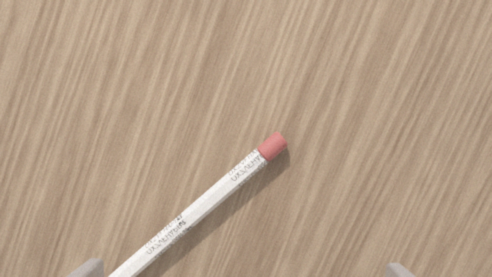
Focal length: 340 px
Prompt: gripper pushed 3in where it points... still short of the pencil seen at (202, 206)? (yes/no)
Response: No.

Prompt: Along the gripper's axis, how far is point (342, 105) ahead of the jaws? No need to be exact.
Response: 2in.

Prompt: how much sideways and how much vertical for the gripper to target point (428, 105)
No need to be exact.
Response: Right by 3in and up by 2in.

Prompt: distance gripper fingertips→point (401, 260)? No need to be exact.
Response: 4in.

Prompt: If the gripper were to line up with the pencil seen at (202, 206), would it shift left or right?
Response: Left.

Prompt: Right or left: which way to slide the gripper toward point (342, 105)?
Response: Right.

